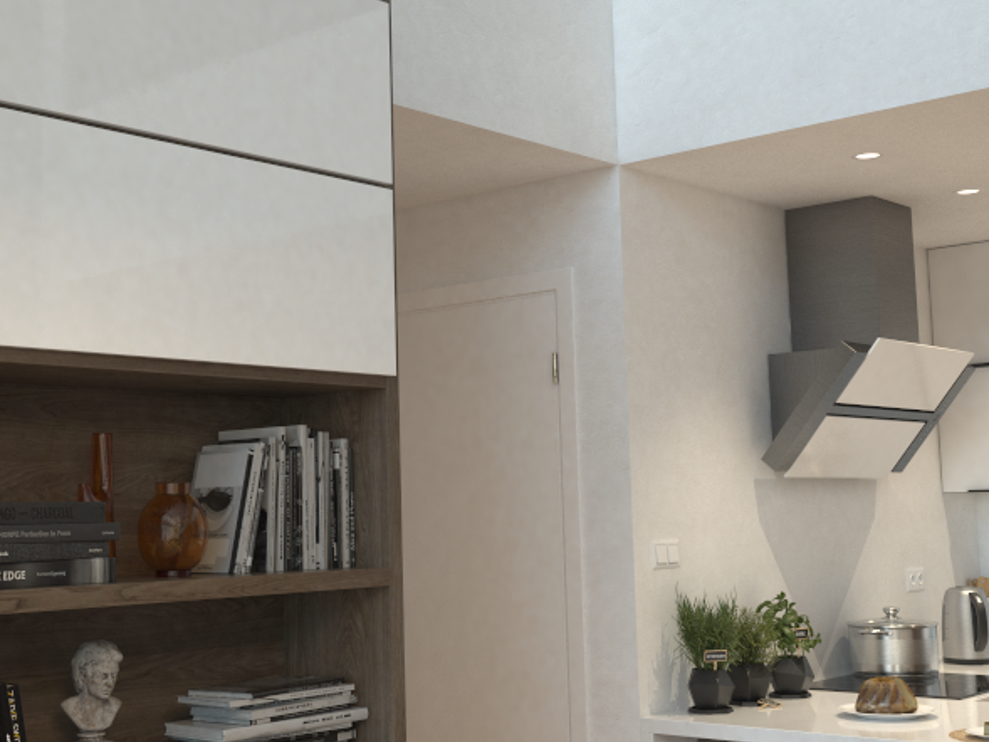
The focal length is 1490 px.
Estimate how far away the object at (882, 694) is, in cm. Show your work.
Endpoints: (855, 703), (916, 703)
True span ≈ 16.6 cm
Span in the image = 916 − 855 = 61 px
Depth = focal length × true span / span in the image = 1490 × 16.6 / 61 = 405.5 cm
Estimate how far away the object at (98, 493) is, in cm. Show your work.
Endpoints: (107, 432), (112, 557)
True span ≈ 22.7 cm
Span in the image = √((112 − 107)² + (557 − 432)²) = 125 px
Depth = focal length × true span / span in the image = 1490 × 22.7 / 125 = 270.6 cm
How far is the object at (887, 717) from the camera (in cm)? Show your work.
Endpoints: (837, 712), (936, 715)
True span ≈ 26.7 cm
Span in the image = √((936 − 837)² + (715 − 712)²) = 99 px
Depth = focal length × true span / span in the image = 1490 × 26.7 / 99 = 401.8 cm
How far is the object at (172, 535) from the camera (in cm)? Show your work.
Endpoints: (172, 482), (172, 577)
True span ≈ 17.4 cm
Span in the image = 577 − 482 = 95 px
Depth = focal length × true span / span in the image = 1490 × 17.4 / 95 = 272.9 cm
